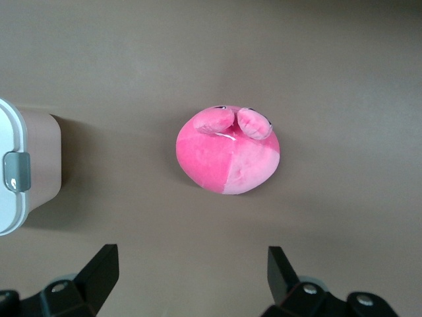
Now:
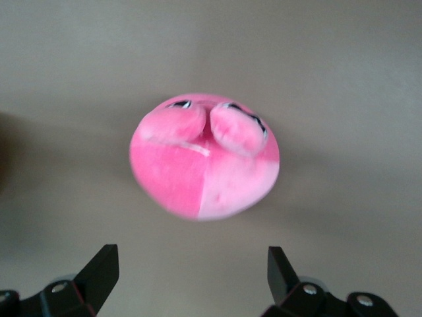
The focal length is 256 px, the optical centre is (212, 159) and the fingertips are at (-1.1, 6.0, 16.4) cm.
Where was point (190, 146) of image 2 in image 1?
[223, 135]
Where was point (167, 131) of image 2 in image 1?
[214, 121]
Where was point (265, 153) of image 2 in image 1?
[270, 142]
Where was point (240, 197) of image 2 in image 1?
[253, 174]
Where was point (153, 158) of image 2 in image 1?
[197, 145]
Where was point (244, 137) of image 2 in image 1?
[258, 125]
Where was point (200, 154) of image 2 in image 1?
[230, 139]
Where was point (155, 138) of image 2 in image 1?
[205, 126]
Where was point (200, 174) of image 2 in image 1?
[229, 153]
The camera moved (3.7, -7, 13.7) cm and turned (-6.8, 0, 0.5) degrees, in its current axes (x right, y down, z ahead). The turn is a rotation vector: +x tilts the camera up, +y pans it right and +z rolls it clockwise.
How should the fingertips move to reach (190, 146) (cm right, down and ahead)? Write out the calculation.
Match in image 1: (223, 135)
Lens distortion: small
Without the rotation = (223, 135) rotated by (6.8, 0, -0.5) degrees = (223, 104)
Parallax in y = 104 - 146 = -42 px
Pixels from centre = 104 - 159 = -55 px
Depth = (focal length * move down - pixels from centre * move ahead) / parallax = (256 * (-7) - (-55) * 13.7) / (-42) = (-1792 - (-753.5)) / (-42) = -1038.5 / (-42) = 24.7 cm
Right of the camera = (x - centre x) * depth / focal length = (190 - 212) * 24.7 / 256 = -2.1 cm
Down from the camera = (y - centre y) * depth / focal length = (146 - 159) * 24.7 / 256 = -1.3 cm
Offset = (right, down, depth) - fingertips = (-2.1, -1.3, 24.7) - (-1.1, 6.0, 16.4) = (-1.0, -7.3, 8.3) cm
Between the fingers? no
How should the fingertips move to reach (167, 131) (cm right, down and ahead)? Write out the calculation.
Match in image 1: (214, 121)
Lens distortion: small
Without the rotation = (214, 121) rotated by (6.8, 0, -0.5) degrees = (214, 89)
Parallax in x = 214 - 167 = 47 px
Pixels from centre = 214 - 212 = 2 px
Depth = (focal length * move right - pixels from centre * move ahead) / parallax = (256 * 3.7 - 2 * 13.7) / 47 = (947.2 - 27.4) / 47 = 919.8 / 47 = 19.6 cm
Right of the camera = (x - centre x) * depth / focal length = (167 - 212) * 19.6 / 256 = -3.4 cm
Down from the camera = (y - centre y) * depth / focal length = (131 - 159) * 19.6 / 256 = -2.1 cm
Offset = (right, down, depth) - fingertips = (-3.4, -2.1, 19.6) - (-1.1, 6.0, 16.4) = (-2.3, -8.1, 3.2) cm
Between the fingers? no
